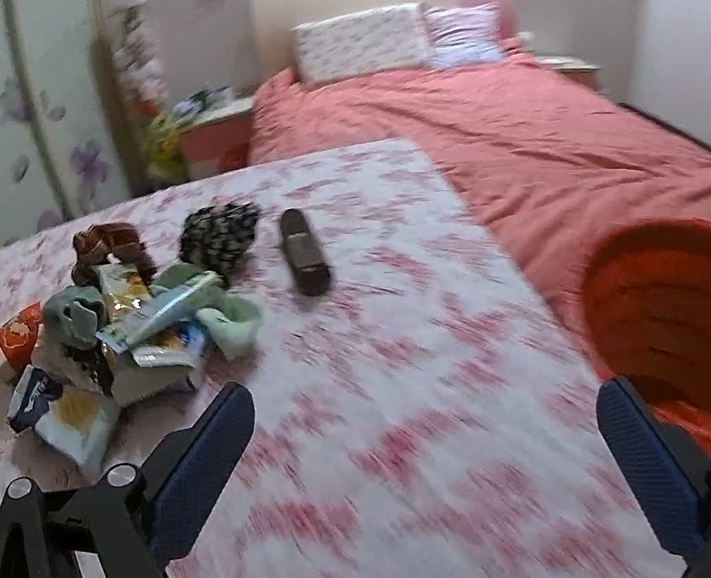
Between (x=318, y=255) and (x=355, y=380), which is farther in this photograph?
(x=318, y=255)

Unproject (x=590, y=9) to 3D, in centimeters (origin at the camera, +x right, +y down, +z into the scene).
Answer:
(148.5, -186.6, 205.1)

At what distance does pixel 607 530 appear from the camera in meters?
0.15

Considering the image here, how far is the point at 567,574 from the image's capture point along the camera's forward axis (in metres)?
0.14

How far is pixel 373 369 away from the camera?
262mm

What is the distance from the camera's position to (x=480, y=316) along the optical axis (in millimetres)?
281

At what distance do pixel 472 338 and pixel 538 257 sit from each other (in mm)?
507

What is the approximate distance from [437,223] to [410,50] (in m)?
1.91

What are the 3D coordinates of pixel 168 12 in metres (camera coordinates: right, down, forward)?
(-1.081, -1.435, 1.772)

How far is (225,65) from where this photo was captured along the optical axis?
202.8 cm

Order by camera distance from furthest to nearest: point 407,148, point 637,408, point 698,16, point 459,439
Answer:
1. point 698,16
2. point 407,148
3. point 459,439
4. point 637,408

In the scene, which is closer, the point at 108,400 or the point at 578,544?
the point at 578,544

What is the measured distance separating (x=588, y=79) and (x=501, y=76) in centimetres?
80.2

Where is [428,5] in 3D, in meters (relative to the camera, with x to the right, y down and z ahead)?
(0.333, -1.527, 1.900)

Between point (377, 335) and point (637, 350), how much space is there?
351 mm

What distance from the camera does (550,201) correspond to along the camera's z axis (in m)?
0.85

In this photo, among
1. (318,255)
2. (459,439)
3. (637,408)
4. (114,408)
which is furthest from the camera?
(318,255)

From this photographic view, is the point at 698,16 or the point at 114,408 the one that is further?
the point at 698,16

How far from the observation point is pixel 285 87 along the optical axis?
5.999 ft

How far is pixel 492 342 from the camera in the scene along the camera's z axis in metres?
0.26

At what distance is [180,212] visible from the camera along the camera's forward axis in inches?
18.80

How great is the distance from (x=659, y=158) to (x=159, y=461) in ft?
4.34

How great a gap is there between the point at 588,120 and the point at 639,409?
1500 mm
